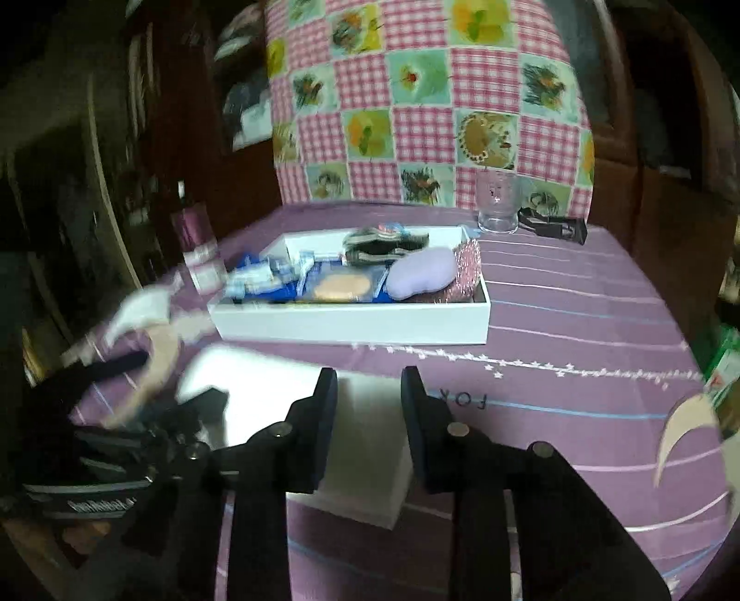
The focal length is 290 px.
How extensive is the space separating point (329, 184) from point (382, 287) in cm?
49.8

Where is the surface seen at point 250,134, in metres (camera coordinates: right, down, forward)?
(-0.362, -0.532, 0.721)

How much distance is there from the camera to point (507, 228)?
0.420 metres

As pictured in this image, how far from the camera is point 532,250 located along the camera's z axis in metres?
0.360

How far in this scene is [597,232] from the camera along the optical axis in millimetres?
394

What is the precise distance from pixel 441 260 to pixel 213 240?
317mm

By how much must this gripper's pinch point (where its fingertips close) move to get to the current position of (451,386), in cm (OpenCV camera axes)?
(6.0, 2.3, 6.6)

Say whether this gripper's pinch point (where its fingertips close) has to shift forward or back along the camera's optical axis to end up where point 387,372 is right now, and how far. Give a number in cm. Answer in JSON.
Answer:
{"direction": "forward", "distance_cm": 8.7}

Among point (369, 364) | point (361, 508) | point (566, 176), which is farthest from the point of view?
point (566, 176)

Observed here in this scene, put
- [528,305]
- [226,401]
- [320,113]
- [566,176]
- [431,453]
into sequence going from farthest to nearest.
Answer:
[320,113] > [566,176] > [528,305] > [226,401] > [431,453]

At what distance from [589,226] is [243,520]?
0.641 metres

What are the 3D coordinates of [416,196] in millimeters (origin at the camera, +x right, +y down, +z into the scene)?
(111, -241, 593)

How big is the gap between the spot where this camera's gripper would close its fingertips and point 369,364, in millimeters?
97

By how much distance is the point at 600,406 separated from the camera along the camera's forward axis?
0.477ft

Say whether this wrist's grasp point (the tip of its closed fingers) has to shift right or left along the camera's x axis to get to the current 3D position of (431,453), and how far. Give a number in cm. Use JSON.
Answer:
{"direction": "right", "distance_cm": 1.7}

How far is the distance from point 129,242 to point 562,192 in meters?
2.677

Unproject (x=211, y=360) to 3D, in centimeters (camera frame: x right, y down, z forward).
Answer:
(-9.7, 3.5, 15.7)

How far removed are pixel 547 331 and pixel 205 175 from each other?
1110 mm

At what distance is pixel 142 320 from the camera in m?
0.315

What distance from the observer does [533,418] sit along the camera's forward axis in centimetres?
15.6

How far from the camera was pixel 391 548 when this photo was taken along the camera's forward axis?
0.347 feet

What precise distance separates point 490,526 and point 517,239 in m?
0.442

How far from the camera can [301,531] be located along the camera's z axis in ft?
0.384

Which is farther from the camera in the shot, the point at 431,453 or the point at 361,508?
the point at 361,508

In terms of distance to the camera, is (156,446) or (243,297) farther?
(243,297)

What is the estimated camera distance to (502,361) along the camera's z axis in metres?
0.205

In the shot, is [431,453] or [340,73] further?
[340,73]
